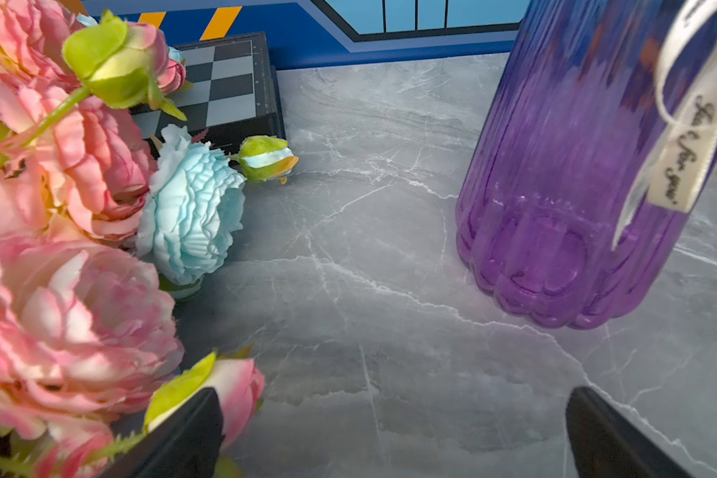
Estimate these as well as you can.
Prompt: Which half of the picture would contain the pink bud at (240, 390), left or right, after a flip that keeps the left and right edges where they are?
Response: left

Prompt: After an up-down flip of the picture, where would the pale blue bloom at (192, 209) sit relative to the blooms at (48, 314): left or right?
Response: right

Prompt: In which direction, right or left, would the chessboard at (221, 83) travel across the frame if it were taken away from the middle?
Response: left

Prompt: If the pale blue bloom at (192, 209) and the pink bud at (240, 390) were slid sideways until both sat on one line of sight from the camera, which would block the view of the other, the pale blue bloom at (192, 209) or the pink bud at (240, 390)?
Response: the pink bud

